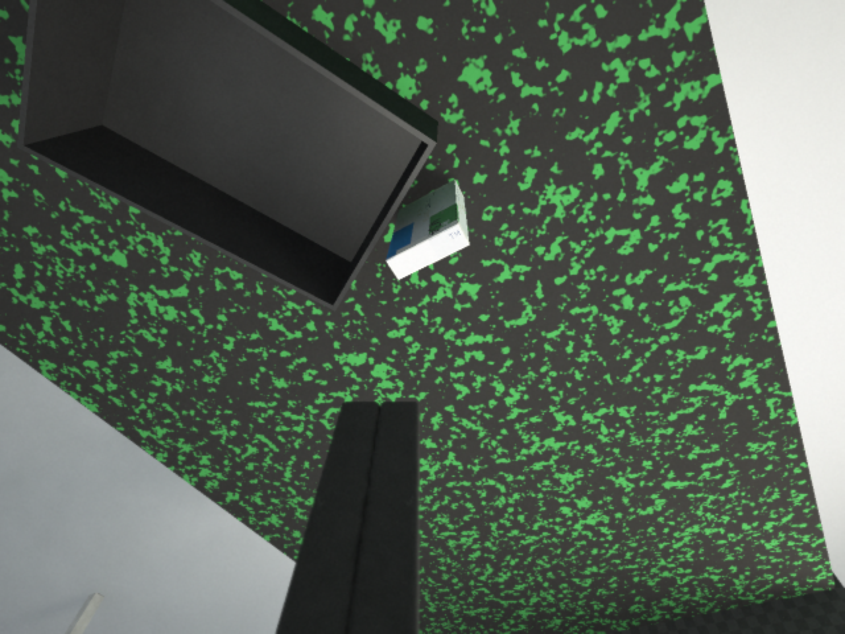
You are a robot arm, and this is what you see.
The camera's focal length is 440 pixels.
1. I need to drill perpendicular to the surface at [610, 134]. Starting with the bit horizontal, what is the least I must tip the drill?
90 degrees
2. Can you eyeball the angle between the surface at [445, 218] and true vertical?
0 degrees
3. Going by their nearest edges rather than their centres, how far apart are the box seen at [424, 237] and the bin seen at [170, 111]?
9mm
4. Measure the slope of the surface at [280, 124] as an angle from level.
0 degrees
